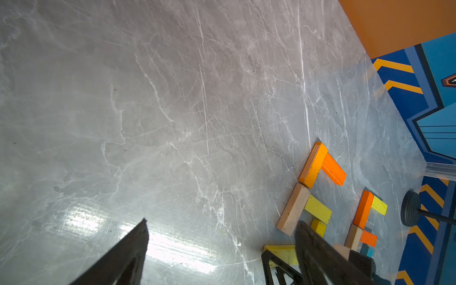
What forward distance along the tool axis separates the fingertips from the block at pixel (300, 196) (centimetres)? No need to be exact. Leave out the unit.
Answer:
16
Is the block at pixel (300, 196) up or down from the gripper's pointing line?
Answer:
down
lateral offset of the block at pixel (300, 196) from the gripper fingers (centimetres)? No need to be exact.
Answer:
right 15
